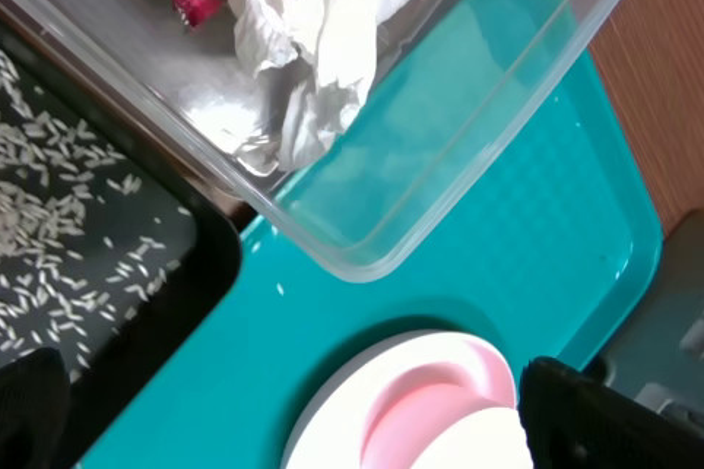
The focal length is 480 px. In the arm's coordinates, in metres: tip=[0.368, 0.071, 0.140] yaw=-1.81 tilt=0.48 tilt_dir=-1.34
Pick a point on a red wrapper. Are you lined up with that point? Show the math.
Red wrapper: pixel (196, 0)
Spot straight below the gripper: (164, 207)
Gap right in the picture ≈ 0.012 m
Gap up in the picture ≈ 0.087 m
Picture right, in the arm's axes = (cos(yaw), sin(yaw)) = (cos(-1.81), sin(-1.81)) = (-0.237, -0.972)
Picture up, in the arm's axes = (-sin(yaw), cos(yaw)) = (0.972, -0.237)
Move = gap right × picture right + gap up × picture up = 0.012 × (-0.237, -0.972) + 0.087 × (0.972, -0.237) = (0.082, -0.032) m
Goal = tip + move = (0.368, 0.071) + (0.082, -0.032) = (0.450, 0.039) m
Length of the move = √(0.082² + (-0.032)²) = 0.088 m
Lined up (within 0.02 m)? 0.088 ≥ 0.02, so no
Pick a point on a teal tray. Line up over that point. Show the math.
Teal tray: pixel (526, 273)
Spot straight below the gripper: (164, 207)
Gap right in the picture ≈ 0.254 m
Gap up in the picture ≈ -0.074 m
Picture right, in the arm's axes = (cos(yaw), sin(yaw)) = (cos(-1.81), sin(-1.81)) = (-0.237, -0.972)
Picture up, in the arm's axes = (-sin(yaw), cos(yaw)) = (0.972, -0.237)
Move = gap right × picture right + gap up × picture up = 0.254 × (-0.237, -0.972) + (-0.074) × (0.972, -0.237) = (-0.132, -0.229) m
Goal = tip + move = (0.368, 0.071) + (-0.132, -0.229) = (0.236, -0.158) m
Length of the move = √((-0.132)² + (-0.229)²) = 0.264 m
Lined up before moving (within 0.02 m)? 0.264 ≥ 0.02, so no
